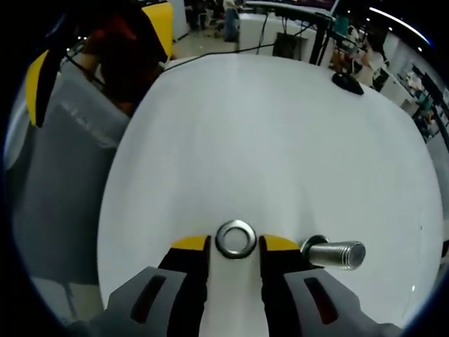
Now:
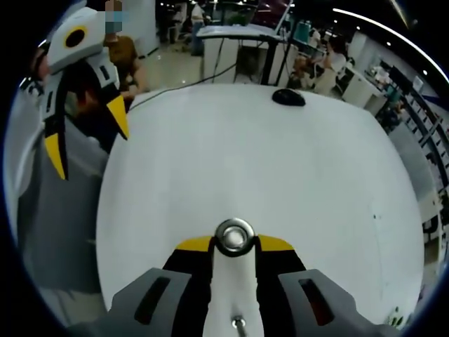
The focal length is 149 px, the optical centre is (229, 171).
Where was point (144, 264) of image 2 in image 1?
hidden
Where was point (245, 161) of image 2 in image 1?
[322, 142]
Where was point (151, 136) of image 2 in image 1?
[191, 97]
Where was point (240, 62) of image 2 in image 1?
[277, 49]
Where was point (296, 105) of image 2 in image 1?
[354, 92]
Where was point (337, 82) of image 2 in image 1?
[372, 81]
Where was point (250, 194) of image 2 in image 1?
[331, 186]
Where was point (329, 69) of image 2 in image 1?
[367, 66]
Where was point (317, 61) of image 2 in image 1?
[355, 57]
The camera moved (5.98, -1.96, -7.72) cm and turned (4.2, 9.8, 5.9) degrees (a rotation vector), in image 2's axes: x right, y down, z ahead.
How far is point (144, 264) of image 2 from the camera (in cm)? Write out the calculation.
Match in image 1: hidden, so can't triangulate
Depth ≈ 16.1 cm
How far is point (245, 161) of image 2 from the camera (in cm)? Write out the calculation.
Match in image 1: (322, 142)
Lens distortion: too large to triangulate
Depth ≈ 26.7 cm
